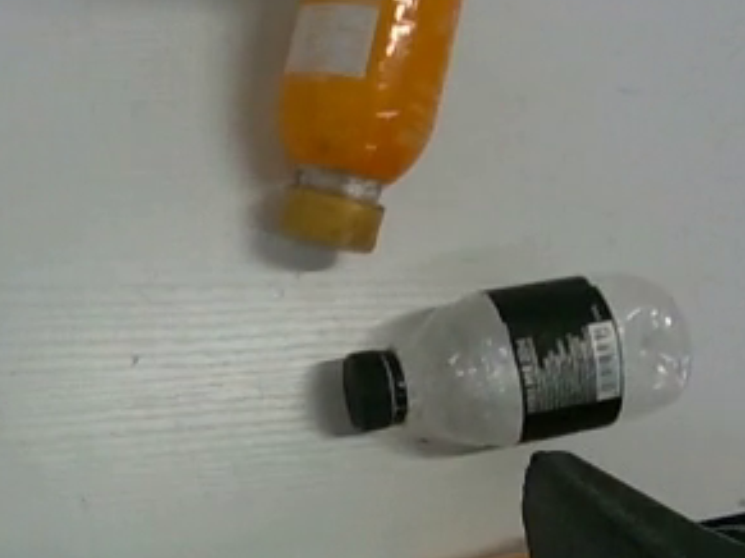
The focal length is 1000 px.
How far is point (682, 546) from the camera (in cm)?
10.1
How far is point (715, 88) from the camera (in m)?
0.507
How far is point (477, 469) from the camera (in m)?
0.430
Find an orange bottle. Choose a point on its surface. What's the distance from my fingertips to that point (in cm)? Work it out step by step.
Where the fingertips would meet: pixel (220, 472), depth ≈ 14.9 cm
Orange bottle: pixel (375, 26), depth ≈ 36.5 cm
Ahead = object depth - fingertip depth = 36.5 - 14.9 = 21.6 cm
Right of the fingertips ≈ 4.8 cm
Down from the fingertips ≈ -13.9 cm
Straight-line distance = √(ahead² + right² + down²) = √(21.6² + 4.8² + (-13.9)²) = 26.1 cm
